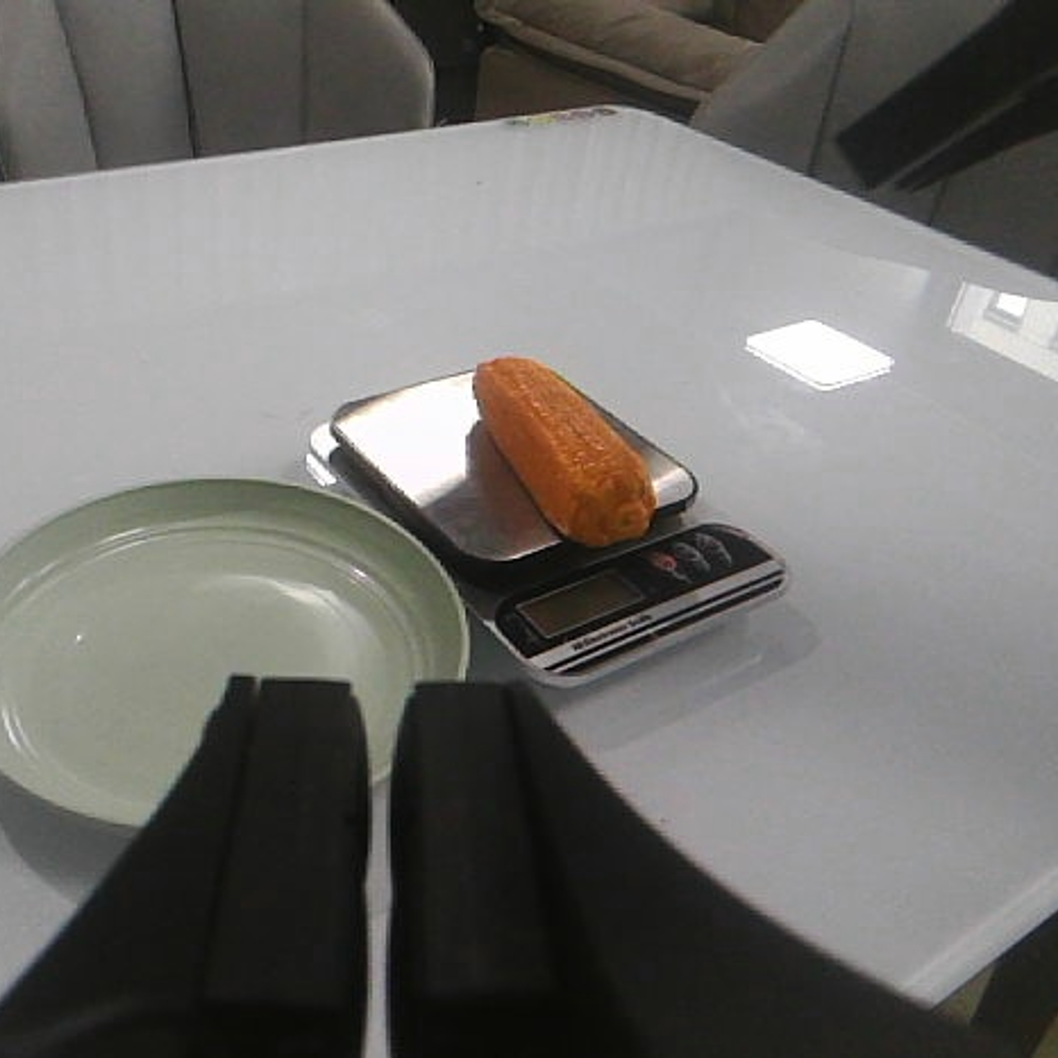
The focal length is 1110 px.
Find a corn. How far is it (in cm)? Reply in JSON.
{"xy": [580, 471], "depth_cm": 45.6}
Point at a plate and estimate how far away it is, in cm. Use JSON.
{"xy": [101, 636], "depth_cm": 45.2}
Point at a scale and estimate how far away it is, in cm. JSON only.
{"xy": [580, 611], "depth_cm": 46.2}
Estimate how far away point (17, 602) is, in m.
0.452
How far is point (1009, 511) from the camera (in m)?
0.591
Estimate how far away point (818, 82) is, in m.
1.096
